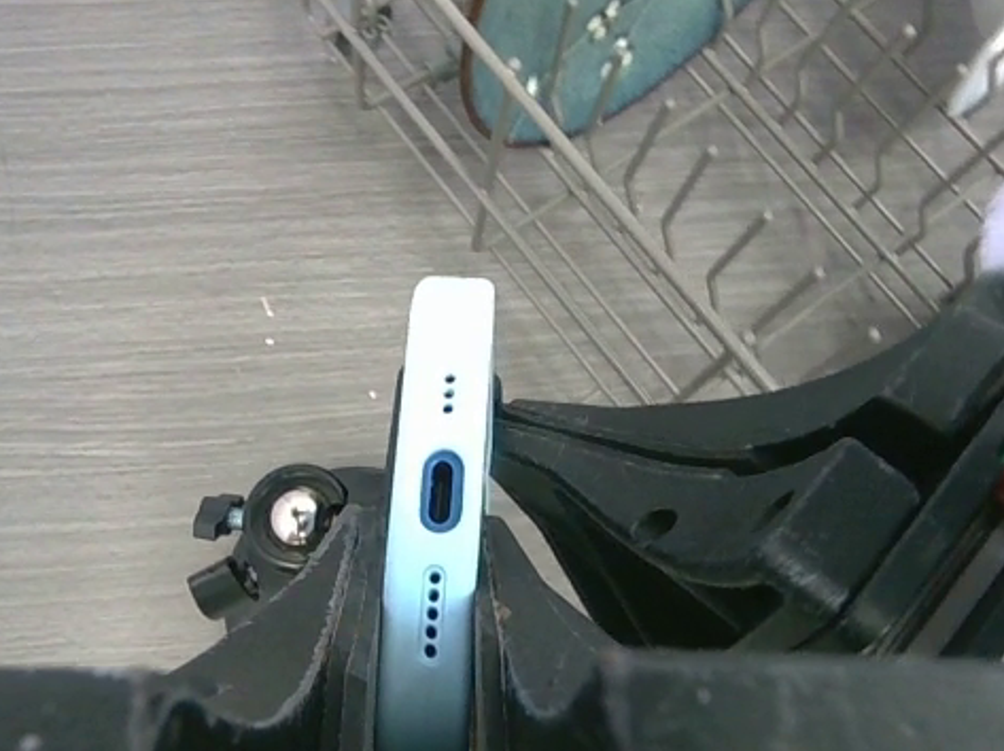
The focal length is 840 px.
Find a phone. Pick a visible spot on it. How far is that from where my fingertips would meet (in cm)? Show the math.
Where the fingertips would meet: pixel (418, 535), depth ≈ 14.9 cm
Phone: pixel (442, 433), depth ≈ 11.1 cm
Forward = object depth − fingertip depth = 11.1 − 14.9 = -3.8 cm
Right of the fingertips ≈ 0.4 cm
Down from the fingertips ≈ -1.8 cm
Distance = √(forward² + right² + down²) = √((-3.8)² + 0.4² + (-1.8)²) = 4.2 cm
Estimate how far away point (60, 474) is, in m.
0.38
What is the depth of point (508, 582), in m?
0.11
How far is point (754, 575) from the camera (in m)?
0.11
